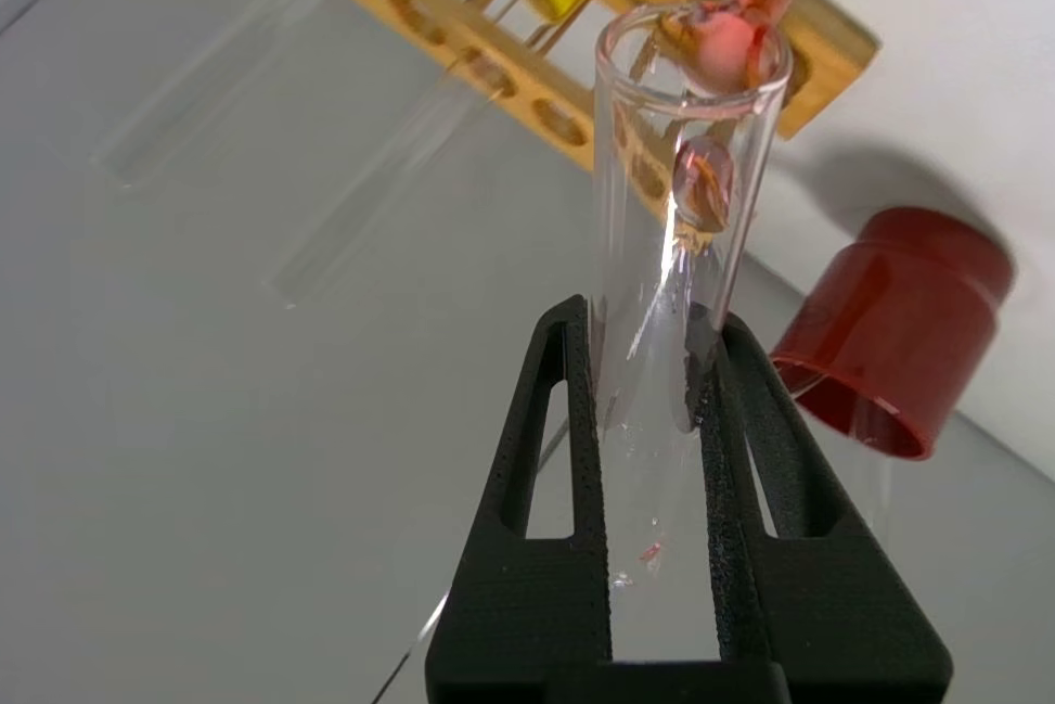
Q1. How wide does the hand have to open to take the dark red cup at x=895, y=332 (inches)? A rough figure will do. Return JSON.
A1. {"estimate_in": 3}

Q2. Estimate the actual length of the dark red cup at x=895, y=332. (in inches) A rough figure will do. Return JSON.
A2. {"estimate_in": 4}

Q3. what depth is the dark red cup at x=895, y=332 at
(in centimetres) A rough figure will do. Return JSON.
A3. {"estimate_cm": 28}

